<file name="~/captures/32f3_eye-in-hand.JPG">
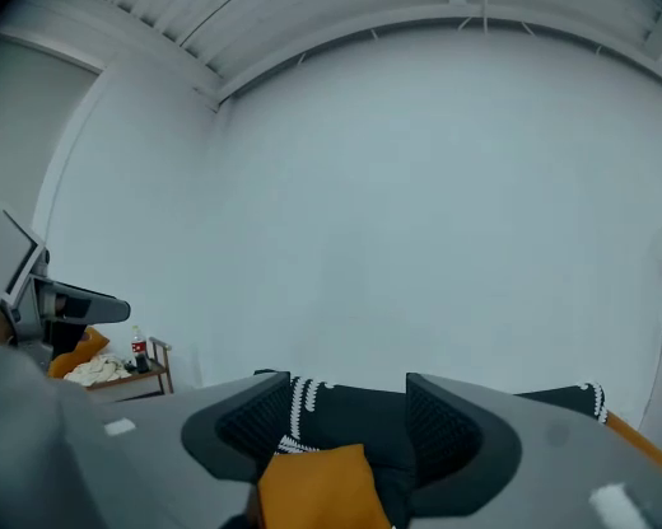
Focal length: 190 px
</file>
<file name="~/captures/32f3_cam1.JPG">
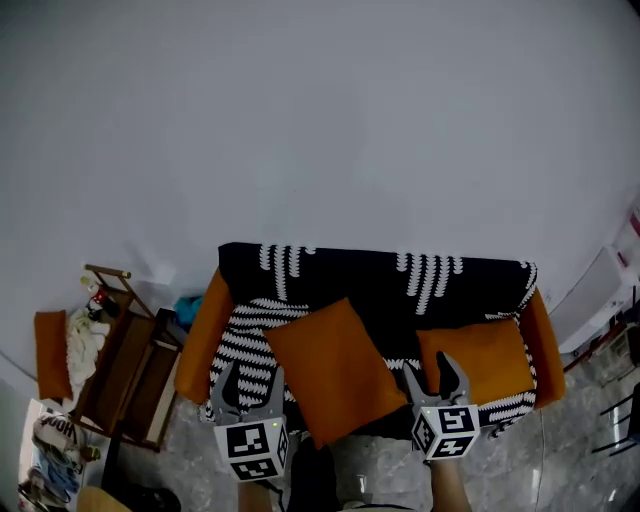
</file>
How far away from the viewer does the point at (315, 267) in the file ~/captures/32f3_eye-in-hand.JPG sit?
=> 836 millimeters
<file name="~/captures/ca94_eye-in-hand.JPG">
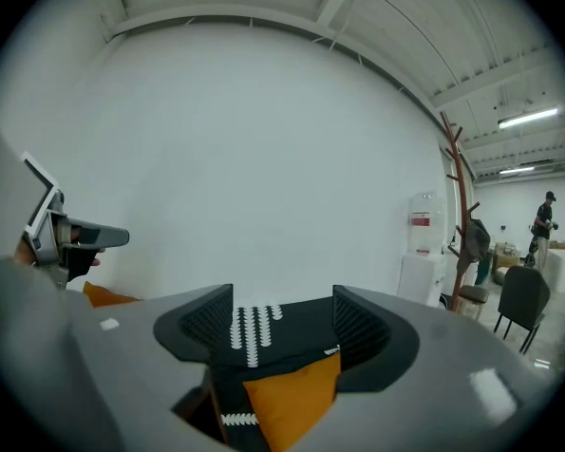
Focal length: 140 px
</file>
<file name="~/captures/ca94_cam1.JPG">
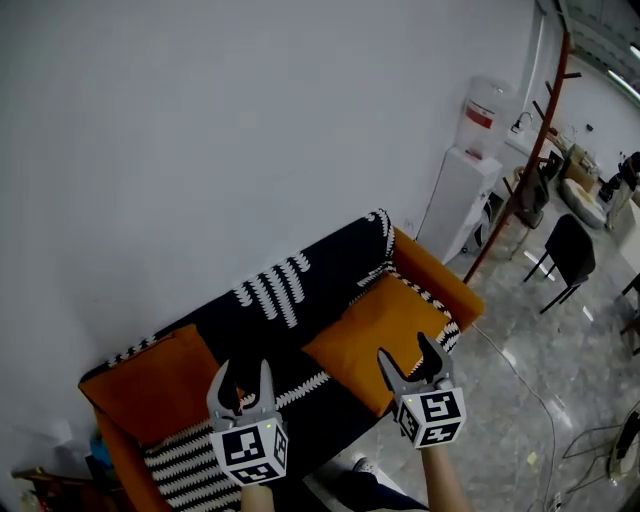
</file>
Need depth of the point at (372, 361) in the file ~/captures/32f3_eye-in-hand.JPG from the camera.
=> 676 millimeters
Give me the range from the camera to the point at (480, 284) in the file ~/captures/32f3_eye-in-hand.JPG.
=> 548 millimeters
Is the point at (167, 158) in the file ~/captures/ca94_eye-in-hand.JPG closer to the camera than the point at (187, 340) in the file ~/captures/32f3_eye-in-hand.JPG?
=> yes
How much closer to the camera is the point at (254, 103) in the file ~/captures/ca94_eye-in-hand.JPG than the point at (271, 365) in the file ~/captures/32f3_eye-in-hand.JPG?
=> 269 millimeters
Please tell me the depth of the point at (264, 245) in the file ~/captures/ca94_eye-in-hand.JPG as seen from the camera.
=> 657 millimeters
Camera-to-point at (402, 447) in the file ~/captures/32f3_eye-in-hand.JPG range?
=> 474 millimeters
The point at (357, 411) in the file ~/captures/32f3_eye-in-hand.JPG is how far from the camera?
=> 607 millimeters
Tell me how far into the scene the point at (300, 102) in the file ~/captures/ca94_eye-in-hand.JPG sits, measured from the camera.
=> 680 millimeters
